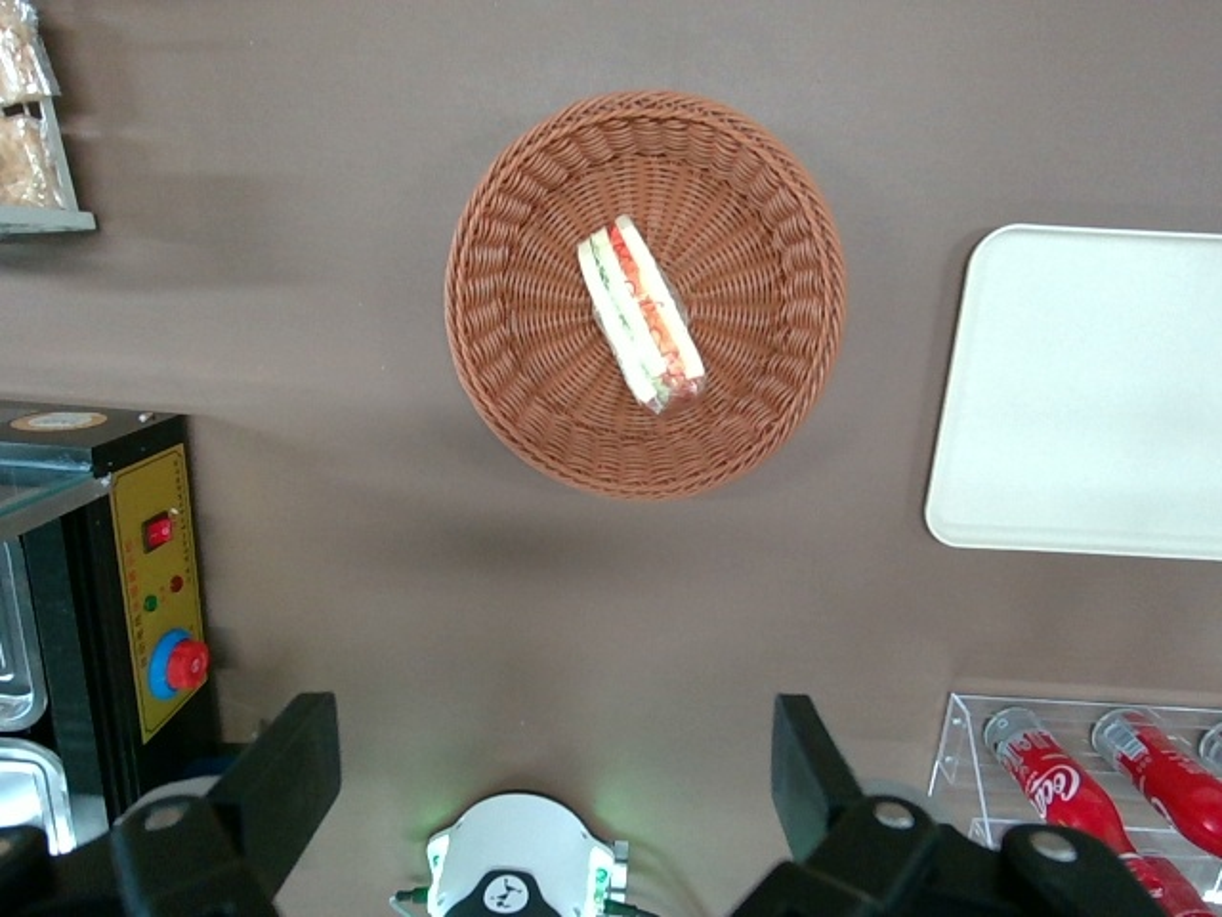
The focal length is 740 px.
[request] Which is shorter in length in real life, the round reddish-brown basket near column 516, row 383 or the sandwich? Format: JSON
[reply] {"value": "sandwich"}
[request] Compared with the cream tray near column 1089, row 394, is the round reddish-brown basket near column 516, row 383 further right or left in the photo? Format: JSON
[reply] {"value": "left"}
[request] For the cream tray near column 1089, row 394, the stationary target, which direction must the sandwich be moved horizontally in the image? Format: JSON
[reply] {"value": "right"}
